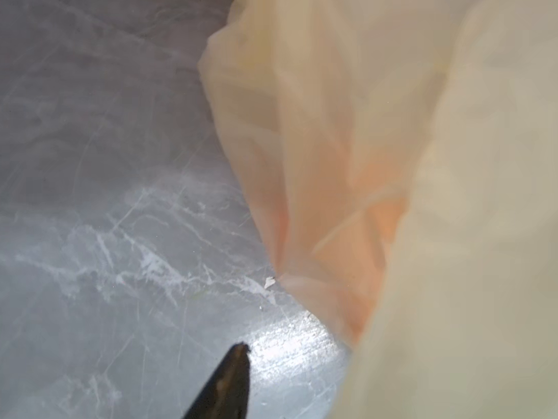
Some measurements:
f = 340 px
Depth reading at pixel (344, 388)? Its depth is about 3.3 inches.
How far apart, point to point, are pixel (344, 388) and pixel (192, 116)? About 6.6 inches.
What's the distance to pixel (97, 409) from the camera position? 8.9 inches, roughly.
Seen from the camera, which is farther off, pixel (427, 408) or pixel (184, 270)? My answer is pixel (184, 270).
